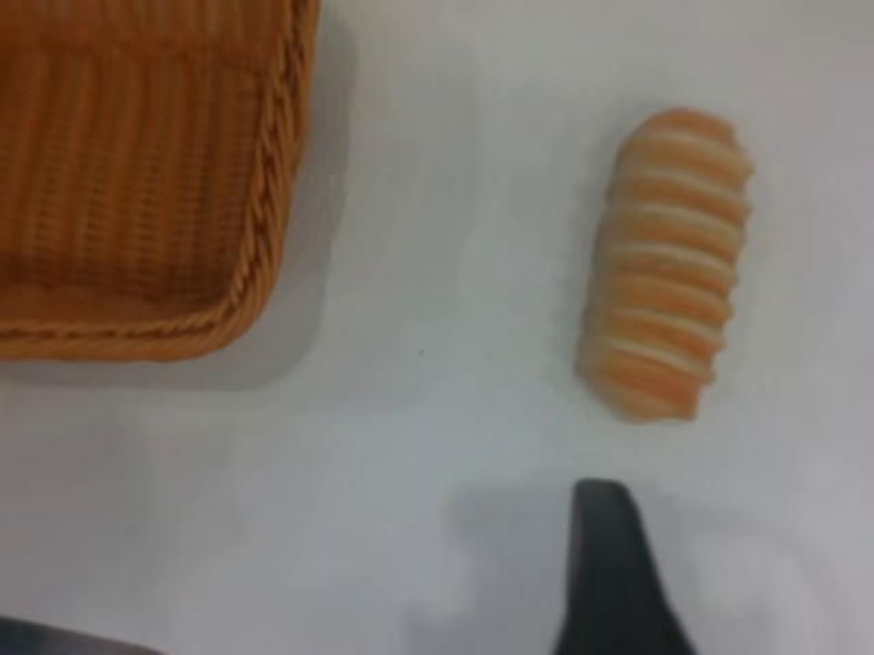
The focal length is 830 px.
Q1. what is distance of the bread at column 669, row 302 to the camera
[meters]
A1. About 0.349 m.

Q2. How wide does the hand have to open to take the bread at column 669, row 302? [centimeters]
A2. It measures about 6.2 cm.

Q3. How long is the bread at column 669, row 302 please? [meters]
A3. I'd say 0.144 m.

